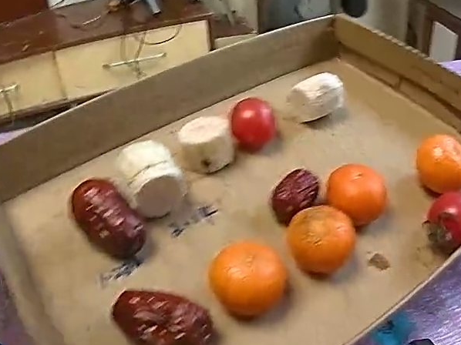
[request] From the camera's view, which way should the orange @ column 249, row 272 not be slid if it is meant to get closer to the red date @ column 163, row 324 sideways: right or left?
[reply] right
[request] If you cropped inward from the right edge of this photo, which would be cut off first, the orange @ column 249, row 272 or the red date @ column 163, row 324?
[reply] the orange
